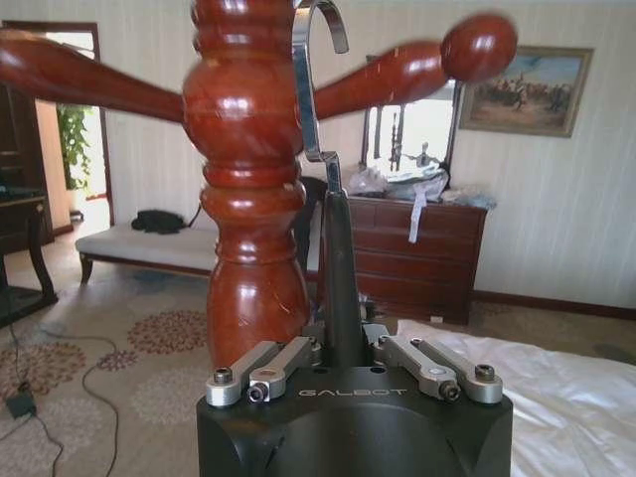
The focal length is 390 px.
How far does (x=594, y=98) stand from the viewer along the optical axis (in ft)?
9.335

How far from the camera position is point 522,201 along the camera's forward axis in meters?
3.128

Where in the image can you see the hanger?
(305, 91)

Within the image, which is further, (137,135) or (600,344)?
(137,135)

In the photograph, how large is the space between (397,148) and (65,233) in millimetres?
3891

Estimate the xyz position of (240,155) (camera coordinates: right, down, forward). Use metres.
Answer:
(-0.049, -0.055, 0.243)

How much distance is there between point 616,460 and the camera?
94.8 centimetres

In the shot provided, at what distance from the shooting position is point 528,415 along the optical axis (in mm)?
1079

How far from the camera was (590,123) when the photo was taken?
289.1 cm

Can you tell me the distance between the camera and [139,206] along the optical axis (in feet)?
12.432

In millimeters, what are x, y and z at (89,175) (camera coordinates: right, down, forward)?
(-2991, -896, 5068)

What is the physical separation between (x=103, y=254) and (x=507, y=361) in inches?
117.29

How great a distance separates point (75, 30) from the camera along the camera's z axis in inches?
136.12

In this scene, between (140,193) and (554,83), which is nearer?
(554,83)

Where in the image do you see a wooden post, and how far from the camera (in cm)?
[248, 199], 25.3 cm

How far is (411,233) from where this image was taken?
2819 millimetres

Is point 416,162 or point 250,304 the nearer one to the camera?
point 250,304

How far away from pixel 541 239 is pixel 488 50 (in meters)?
3.481

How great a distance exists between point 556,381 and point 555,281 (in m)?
2.347
